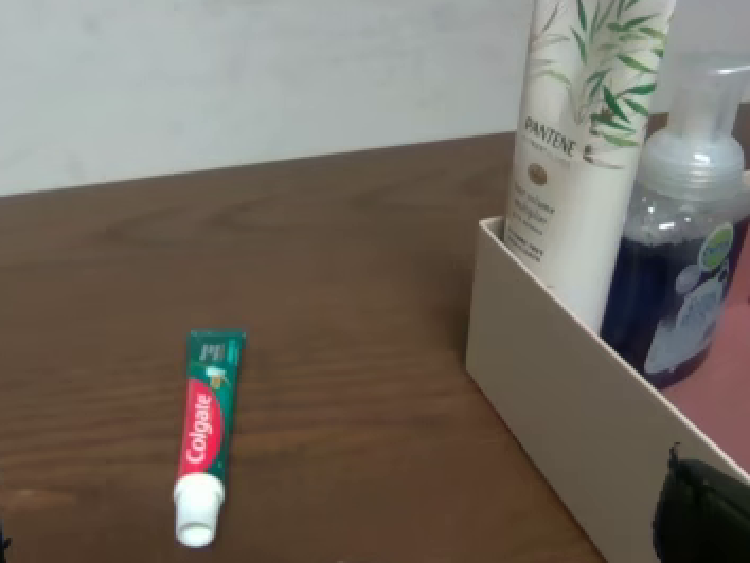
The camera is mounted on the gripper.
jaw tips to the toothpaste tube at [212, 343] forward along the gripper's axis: 25.4 cm
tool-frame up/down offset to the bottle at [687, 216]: down: 4.4 cm
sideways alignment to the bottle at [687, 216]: right: 16.3 cm
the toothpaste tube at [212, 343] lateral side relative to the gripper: left
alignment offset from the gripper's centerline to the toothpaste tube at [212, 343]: left: 5.7 cm, down: 14.0 cm
